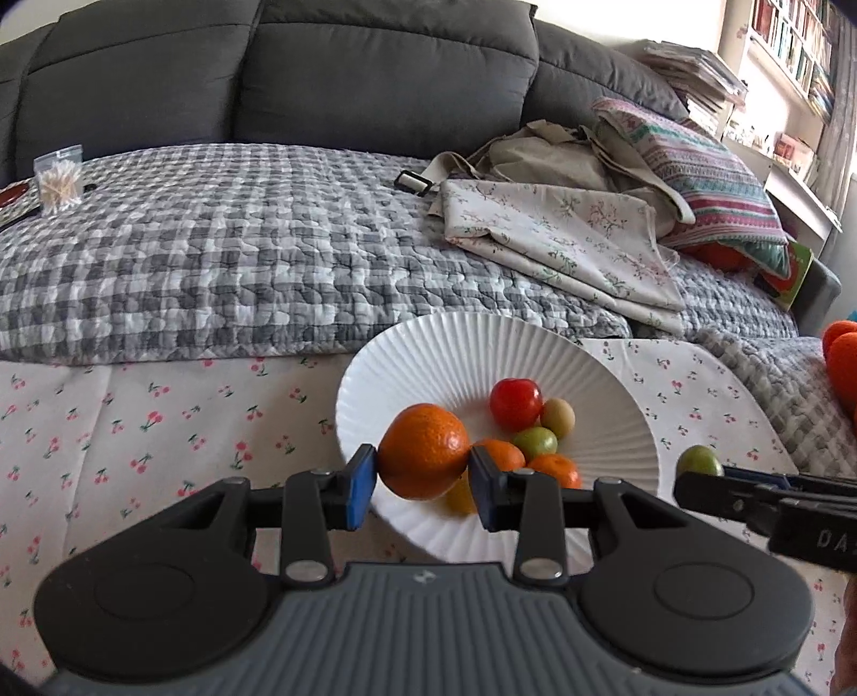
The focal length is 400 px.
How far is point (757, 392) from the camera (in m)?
0.330
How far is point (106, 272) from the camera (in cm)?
24.9
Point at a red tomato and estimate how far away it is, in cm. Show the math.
Location: (516, 400)
Edge pixels: (489, 405), (542, 405)
Span in the image = 542 − 489 = 53 px
True span ≈ 3.7 cm
Depth = focal length × true span ÷ span in the image = 400 × 3.7 ÷ 53 = 27.9 cm
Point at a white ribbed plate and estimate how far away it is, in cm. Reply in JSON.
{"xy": [448, 358], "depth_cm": 29.8}
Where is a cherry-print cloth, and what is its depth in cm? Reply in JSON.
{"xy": [99, 448], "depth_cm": 19.9}
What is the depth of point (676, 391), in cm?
34.3
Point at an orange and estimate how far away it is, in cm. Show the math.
Location: (423, 448)
Edge pixels: (400, 496), (446, 411)
Span in the image = √((446 − 400)² + (496 − 411)²) = 97 px
True span ≈ 3.6 cm
Depth = focal length × true span ÷ span in the image = 400 × 3.6 ÷ 97 = 14.8 cm
